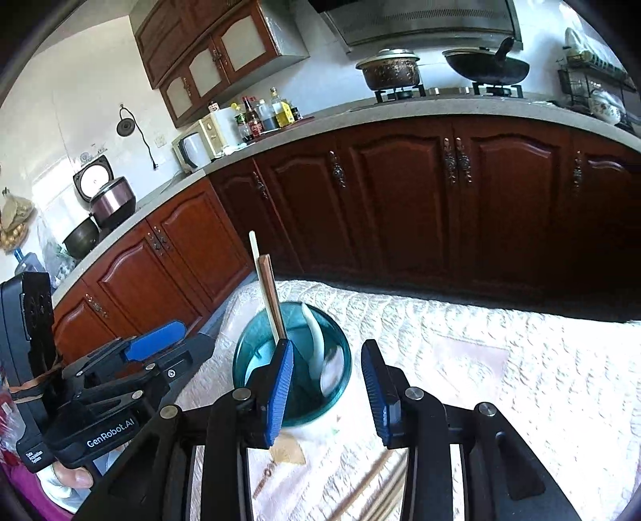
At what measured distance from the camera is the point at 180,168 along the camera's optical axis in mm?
1455

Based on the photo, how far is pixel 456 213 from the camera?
0.726 metres

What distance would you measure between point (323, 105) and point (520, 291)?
1373mm

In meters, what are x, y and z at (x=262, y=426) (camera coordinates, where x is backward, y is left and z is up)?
(-0.064, 0.018, -0.042)

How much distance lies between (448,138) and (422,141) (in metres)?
0.085

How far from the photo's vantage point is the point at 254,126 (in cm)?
112.2

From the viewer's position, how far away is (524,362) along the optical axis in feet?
0.684

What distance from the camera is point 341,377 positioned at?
0.656ft

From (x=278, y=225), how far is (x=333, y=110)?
0.696 metres

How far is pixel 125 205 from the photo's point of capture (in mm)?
867

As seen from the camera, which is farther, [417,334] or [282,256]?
[282,256]

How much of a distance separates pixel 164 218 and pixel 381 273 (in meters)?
1.087

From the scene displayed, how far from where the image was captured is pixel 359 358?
1.063 ft

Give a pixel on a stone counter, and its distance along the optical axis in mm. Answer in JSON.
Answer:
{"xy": [400, 110], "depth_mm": 564}

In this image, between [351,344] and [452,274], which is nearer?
[351,344]

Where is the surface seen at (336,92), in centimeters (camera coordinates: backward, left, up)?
(-105.6, -7.5, 105.4)

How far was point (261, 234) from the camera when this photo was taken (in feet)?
4.248

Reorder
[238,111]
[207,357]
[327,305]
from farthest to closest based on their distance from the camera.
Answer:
[238,111] → [327,305] → [207,357]
